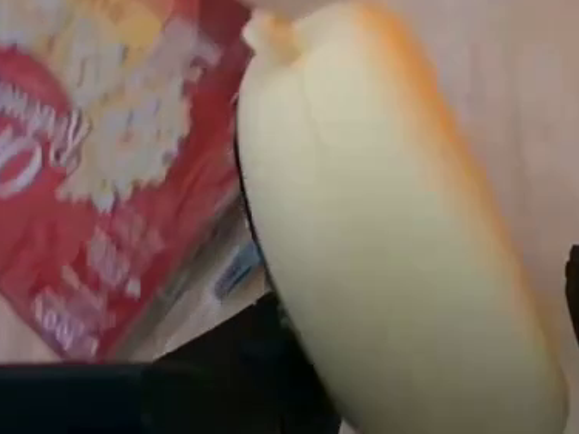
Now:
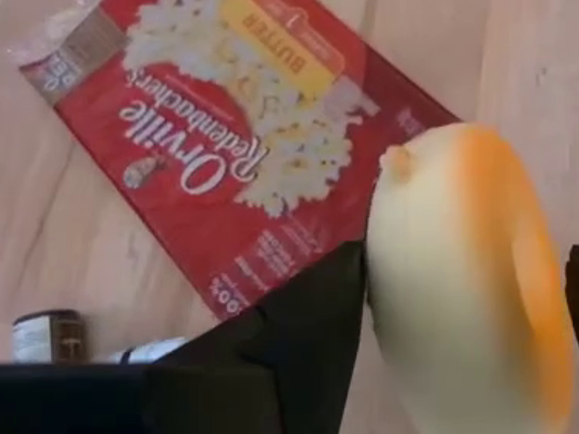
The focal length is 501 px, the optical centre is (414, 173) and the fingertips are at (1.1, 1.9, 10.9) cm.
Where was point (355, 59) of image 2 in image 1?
out of view
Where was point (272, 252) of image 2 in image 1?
[105, 257]
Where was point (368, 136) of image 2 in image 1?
[210, 93]
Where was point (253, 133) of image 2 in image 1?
[72, 106]
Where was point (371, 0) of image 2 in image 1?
out of view
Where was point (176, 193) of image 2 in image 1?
out of view
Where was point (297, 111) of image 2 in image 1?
[122, 71]
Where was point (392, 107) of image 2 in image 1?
[237, 50]
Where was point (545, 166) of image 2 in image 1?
[444, 86]
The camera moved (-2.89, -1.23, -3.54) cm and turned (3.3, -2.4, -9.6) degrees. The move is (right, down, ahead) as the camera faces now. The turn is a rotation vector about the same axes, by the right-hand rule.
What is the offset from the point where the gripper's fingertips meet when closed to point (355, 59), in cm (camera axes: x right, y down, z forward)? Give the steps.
In image 1: out of view, so can't triangulate
Estimated depth ≈ 18.2 cm
Right of the camera = (x − centre x) × depth / focal length = (355 − 414) × 18.2 / 501 = -2.1 cm
Down from the camera = (y − centre y) × depth / focal length = (59 − 173) × 18.2 / 501 = -4.1 cm
From the fingertips = (right, down, depth) − fingertips = (-2.1, -4.1, 18.2) − (1.1, 1.9, 10.9) = (-3.2, -6.0, 7.3) cm
Between the fingers? no
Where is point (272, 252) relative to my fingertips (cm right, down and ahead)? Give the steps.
In image 1: (105, 257)
Lens distortion: small
Without the rotation = (105, 257) rotated by (-3.3, 2.4, 9.6) degrees = (119, 234)
Disparity in x = 119 − 272 = -153 px
Pixels from centre = 119 − 414 = -295 px
Depth = (focal length × move right − pixels from centre × move ahead) / disparity = (501 × (-2.89) − (-295) × (-3.54)) / (-153) = (-1447.89 − 1044.3) / (-153) = -2492.19 / (-153) = 16.3 cm
Right of the camera = (x − centre x) × depth / focal length = (272 − 414) × 16.3 / 501 = -4.6 cm
Down from the camera = (y − centre y) × depth / focal length = (252 − 173) × 16.3 / 501 = 2.6 cm
From the fingertips = (right, down, depth) − fingertips = (-4.6, 2.6, 16.3) − (1.1, 1.9, 10.9) = (-5.7, 0.7, 5.4) cm
Between the fingers? no
